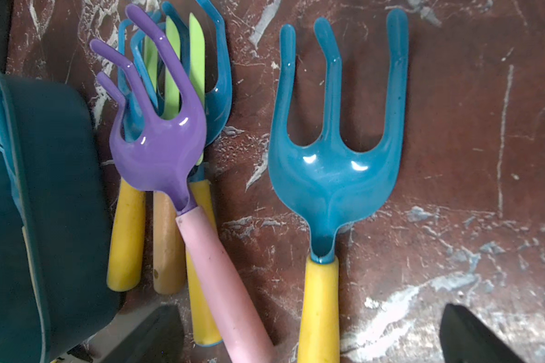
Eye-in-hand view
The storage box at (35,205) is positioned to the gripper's left.
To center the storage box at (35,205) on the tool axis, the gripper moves 0.213 m left and 0.061 m down.
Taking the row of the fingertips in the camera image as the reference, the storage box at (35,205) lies above it.
